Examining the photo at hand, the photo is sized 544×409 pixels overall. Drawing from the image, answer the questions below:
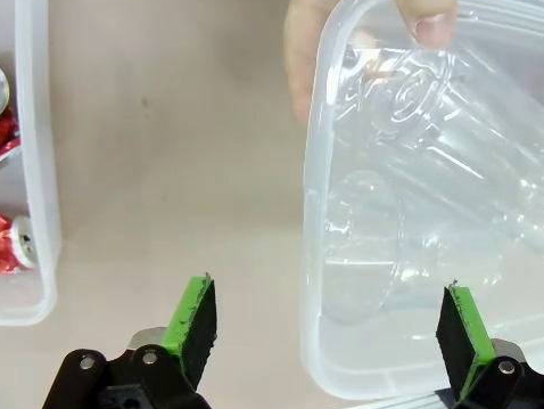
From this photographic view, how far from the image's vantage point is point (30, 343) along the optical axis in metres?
0.396

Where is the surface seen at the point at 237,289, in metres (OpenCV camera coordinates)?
(-0.038, 0.093, 0.442)

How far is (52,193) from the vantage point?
1.133 feet

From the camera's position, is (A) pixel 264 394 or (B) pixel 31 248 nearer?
(B) pixel 31 248

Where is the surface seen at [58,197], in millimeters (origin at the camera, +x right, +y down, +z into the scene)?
(-202, -5, 355)

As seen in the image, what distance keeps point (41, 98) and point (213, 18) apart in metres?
0.167

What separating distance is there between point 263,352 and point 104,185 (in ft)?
0.892

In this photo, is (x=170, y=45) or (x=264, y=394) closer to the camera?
(x=170, y=45)

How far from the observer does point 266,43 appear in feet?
1.179

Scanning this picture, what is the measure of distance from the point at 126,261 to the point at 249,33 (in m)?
0.250

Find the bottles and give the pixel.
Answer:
[500,148]

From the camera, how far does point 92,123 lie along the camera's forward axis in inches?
13.47

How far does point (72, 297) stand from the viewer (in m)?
0.393

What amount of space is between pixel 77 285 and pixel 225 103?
0.779 feet

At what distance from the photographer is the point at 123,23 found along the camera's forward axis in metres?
0.319

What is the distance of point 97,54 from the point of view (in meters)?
0.322

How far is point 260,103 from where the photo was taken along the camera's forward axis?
37.8 cm
